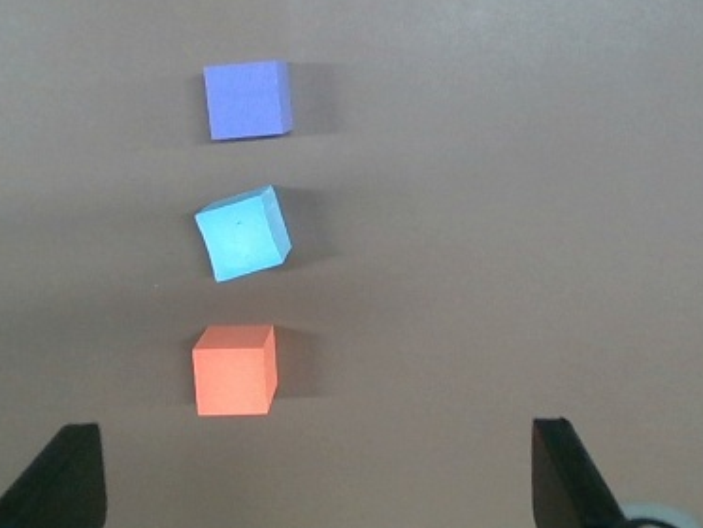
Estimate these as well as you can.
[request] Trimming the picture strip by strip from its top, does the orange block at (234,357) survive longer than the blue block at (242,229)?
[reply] yes
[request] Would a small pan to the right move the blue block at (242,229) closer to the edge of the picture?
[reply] yes
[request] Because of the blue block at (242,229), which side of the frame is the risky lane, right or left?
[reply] left
